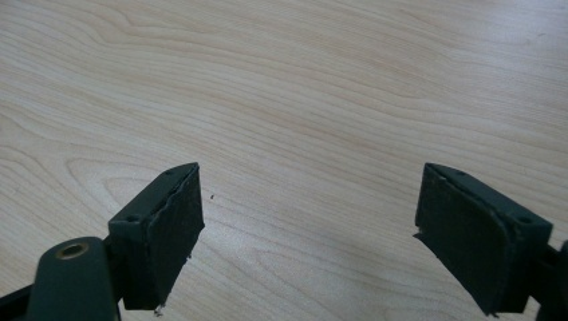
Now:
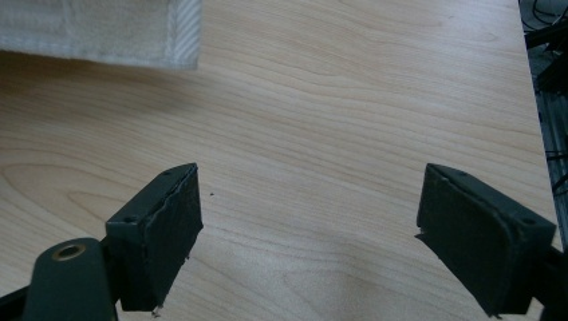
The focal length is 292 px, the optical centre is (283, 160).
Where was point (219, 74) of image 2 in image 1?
[300, 93]
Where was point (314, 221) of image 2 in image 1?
[411, 255]
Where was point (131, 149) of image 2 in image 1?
[222, 167]
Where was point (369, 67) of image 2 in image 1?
[454, 89]
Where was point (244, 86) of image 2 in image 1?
[327, 106]
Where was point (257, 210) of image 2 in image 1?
[351, 239]
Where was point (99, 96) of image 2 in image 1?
[187, 113]
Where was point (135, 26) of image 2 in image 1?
moved
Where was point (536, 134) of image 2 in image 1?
out of view
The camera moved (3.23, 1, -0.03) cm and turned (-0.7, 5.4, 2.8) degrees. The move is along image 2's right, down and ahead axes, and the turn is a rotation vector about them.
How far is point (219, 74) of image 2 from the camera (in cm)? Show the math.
In image 1: (300, 93)
Lens distortion: small
Corrected for the turn = (300, 93) rotated by (0.7, -5.4, -2.8) degrees = (269, 89)
Disparity in x = 269 - 219 = 50 px
Pixels from centre = 269 - 283 = -14 px
Depth = (focal length × move right - pixels from centre × move ahead) / disparity = (292 × 3.23 - (-14) × (-0.03)) / 50 = (943.16 - 0.42) / 50 = 942.74 / 50 = 18.9 cm
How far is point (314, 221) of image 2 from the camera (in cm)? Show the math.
In image 1: (411, 255)
Lens distortion: small
Corrected for the turn = (411, 255) rotated by (0.7, -5.4, -2.8) degrees = (383, 242)
Disparity in x = 383 - 314 = 69 px
Pixels from centre = 383 - 283 = 100 px
Depth = (focal length × move right - pixels from centre × move ahead) / disparity = (292 × 3.23 - 100 × (-0.03)) / 69 = (943.16 - (-3)) / 69 = 946.16 / 69 = 13.7 cm
